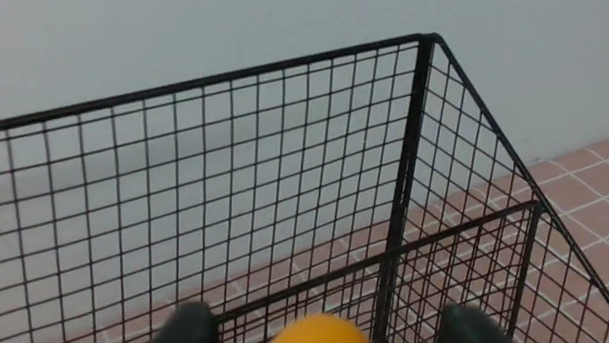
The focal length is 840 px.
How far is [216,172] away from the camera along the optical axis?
571mm

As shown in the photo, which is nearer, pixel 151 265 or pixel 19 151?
pixel 19 151

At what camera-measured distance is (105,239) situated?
53.7 centimetres

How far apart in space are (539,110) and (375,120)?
0.590 ft

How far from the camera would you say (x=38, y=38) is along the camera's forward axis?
436mm

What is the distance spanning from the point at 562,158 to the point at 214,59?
453 mm

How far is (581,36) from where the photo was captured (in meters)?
0.716

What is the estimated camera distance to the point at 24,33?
1.413ft

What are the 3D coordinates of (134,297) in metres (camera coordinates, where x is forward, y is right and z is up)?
(0.564, -0.114, -0.085)

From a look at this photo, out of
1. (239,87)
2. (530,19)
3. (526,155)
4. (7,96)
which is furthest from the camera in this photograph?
(526,155)

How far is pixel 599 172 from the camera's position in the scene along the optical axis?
814 millimetres

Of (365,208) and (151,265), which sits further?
(365,208)

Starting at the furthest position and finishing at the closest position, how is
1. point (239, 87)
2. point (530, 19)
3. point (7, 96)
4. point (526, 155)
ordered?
point (526, 155) → point (530, 19) → point (239, 87) → point (7, 96)

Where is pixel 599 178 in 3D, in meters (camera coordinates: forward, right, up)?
(0.803, 0.282, -0.007)

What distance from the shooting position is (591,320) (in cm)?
62.2

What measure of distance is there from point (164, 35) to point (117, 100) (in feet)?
0.497

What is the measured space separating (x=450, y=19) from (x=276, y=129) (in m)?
0.155

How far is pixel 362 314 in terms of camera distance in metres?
0.594

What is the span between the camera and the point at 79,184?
0.503m

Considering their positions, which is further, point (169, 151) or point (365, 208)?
point (365, 208)

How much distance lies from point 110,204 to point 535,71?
37.8 cm

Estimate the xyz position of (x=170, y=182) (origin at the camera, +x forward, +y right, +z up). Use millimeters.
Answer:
(548, -87, -7)

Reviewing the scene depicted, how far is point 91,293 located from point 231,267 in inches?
4.51
